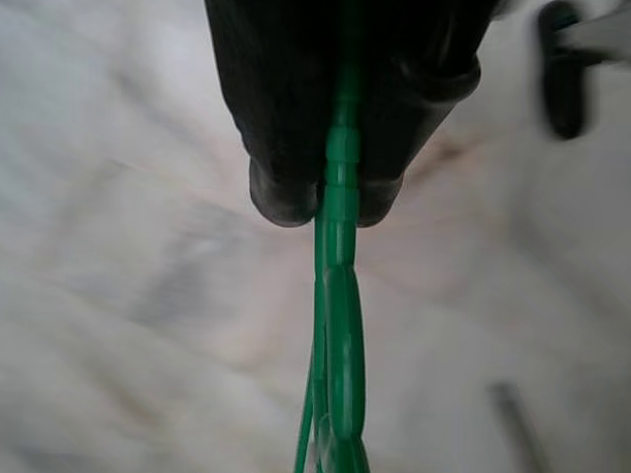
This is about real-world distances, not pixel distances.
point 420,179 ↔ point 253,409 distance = 47.6 centimetres
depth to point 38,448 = 75.1 centimetres
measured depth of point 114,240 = 69.2 centimetres
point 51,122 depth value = 69.5 centimetres
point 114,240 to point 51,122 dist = 22.5 centimetres
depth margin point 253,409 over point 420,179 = 10.1 centimetres
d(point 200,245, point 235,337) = 16.6 centimetres
